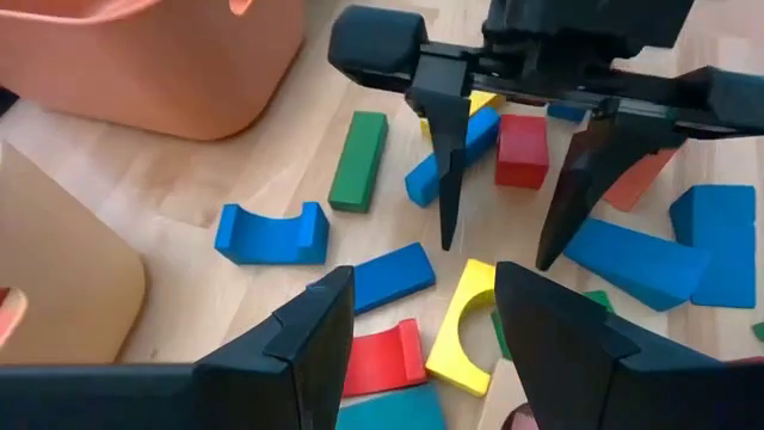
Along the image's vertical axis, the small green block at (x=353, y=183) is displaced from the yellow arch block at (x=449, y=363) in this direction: up.
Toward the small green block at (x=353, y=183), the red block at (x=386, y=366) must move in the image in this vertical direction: up.
